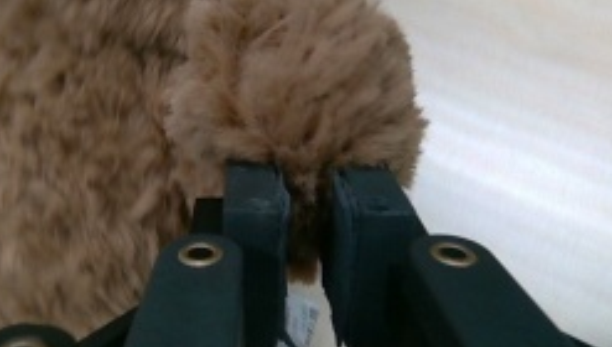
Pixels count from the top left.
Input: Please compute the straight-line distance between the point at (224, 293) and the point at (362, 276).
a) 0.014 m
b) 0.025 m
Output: b
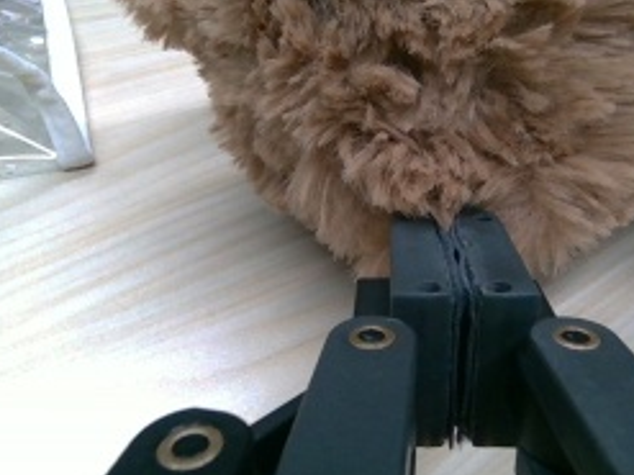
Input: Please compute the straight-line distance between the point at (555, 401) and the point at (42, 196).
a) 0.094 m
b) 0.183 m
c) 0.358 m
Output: b
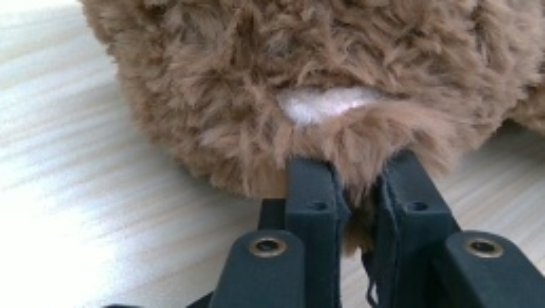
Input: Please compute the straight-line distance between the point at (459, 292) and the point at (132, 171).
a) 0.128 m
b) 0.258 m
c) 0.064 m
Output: a
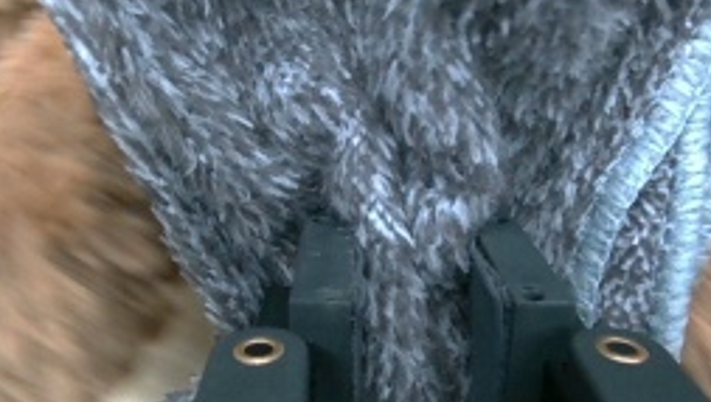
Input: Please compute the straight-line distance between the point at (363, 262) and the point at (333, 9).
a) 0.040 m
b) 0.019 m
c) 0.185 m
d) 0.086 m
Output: a
